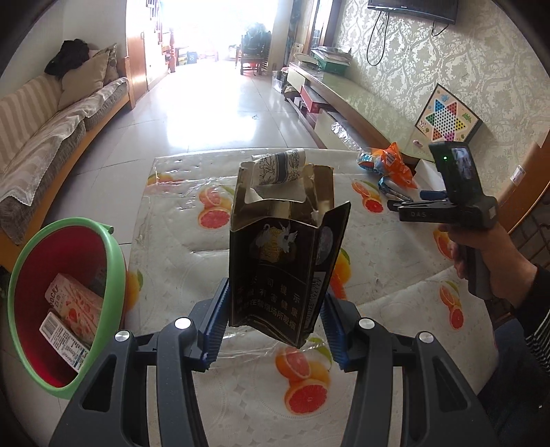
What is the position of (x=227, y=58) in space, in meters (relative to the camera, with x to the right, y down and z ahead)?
(-0.963, -3.508, 3.127)

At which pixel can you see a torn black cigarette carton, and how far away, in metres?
(282, 254), 0.096 metres

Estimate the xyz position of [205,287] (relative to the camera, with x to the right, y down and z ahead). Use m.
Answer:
(-0.072, 0.058, 0.207)

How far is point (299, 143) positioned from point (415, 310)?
1.25 metres

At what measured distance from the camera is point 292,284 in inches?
3.74

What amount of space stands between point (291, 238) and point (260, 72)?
325.7 cm

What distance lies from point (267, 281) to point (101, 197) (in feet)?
3.75

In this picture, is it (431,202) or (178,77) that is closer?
(431,202)

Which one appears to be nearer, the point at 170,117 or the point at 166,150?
the point at 166,150

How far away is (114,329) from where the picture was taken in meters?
0.14

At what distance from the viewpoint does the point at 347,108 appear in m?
0.82

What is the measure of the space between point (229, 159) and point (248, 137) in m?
1.02

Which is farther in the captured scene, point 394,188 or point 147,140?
point 147,140

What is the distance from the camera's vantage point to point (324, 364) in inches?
6.80

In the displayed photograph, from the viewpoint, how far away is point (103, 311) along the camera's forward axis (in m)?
0.13

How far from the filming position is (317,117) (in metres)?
1.14

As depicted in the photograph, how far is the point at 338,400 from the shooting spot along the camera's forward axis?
0.15 m

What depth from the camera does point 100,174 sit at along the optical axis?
89.8 centimetres

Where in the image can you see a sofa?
(41, 151)
